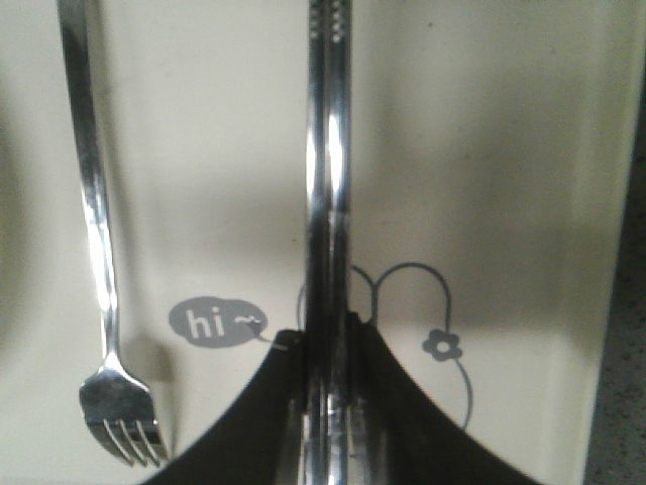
camera depth of the point at x=337, y=374 = 5 in.
the point at x=622, y=250 depth (from camera) = 6 in.
distance camera to the point at x=196, y=45 = 5 in.
